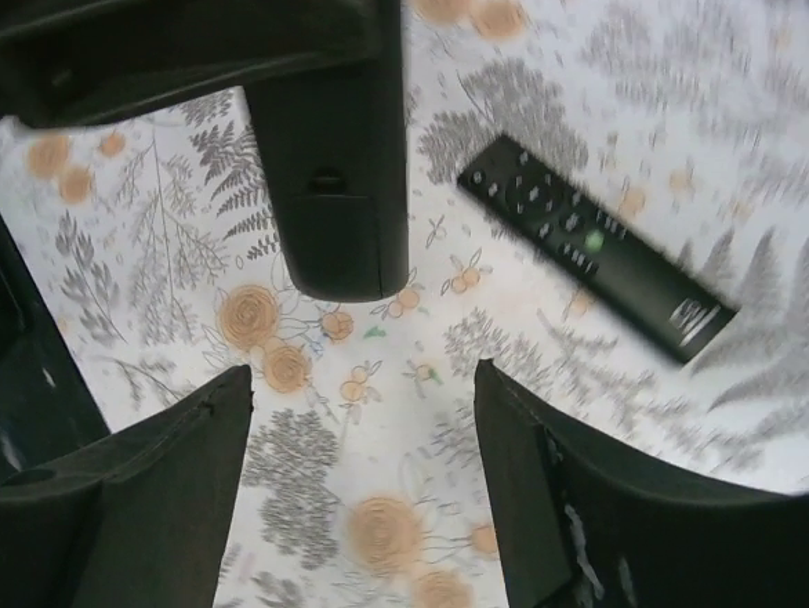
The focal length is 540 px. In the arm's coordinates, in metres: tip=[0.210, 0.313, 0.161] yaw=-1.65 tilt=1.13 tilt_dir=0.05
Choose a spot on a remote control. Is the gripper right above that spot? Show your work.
Remote control: pixel (668, 307)
Where the gripper would land: (445, 408)
Error right in the image: about 0.111 m
Error up in the image: about 0.045 m
Image right, in the arm's axes = (cos(yaw), sin(yaw)) = (cos(-1.65), sin(-1.65)) = (-0.079, -0.997)
Image up, in the arm's axes = (-sin(yaw), cos(yaw)) = (0.997, -0.079)
Move = error right * image right + error up * image up = 0.111 * (-0.079, -0.997) + 0.045 * (0.997, -0.079) = (0.036, -0.114) m
Goal = tip + move = (0.210, 0.313) + (0.036, -0.114) = (0.246, 0.199) m
Distance to move = sqrt(0.036^2 + (-0.114)^2) = 0.120 m
Lined up (within 0.02 m)? 0.120 >= 0.02, so no
